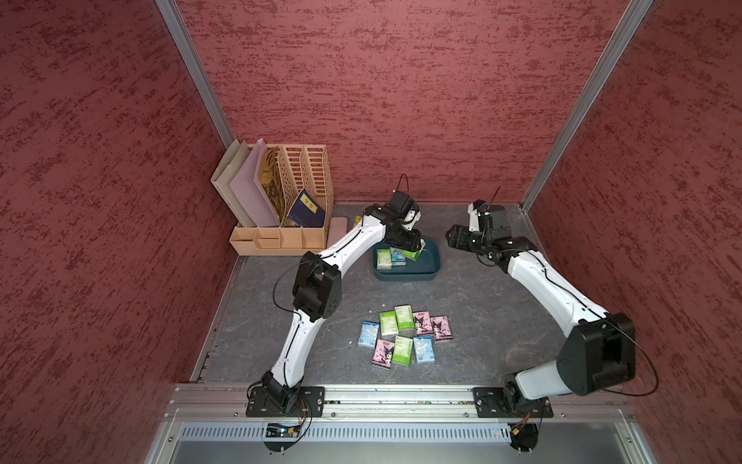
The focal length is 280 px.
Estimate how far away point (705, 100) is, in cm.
58.3
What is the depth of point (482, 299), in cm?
96.1
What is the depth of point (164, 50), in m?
0.73
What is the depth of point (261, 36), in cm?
77.5
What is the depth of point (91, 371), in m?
0.55
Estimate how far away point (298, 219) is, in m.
1.02
